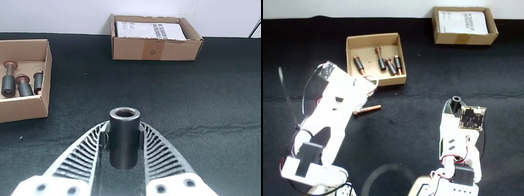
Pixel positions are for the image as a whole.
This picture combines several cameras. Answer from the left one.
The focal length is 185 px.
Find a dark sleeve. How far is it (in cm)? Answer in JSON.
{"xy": [124, 143], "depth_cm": 12.1}
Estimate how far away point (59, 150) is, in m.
0.240
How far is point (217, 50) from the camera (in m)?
0.468
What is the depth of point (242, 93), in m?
0.355
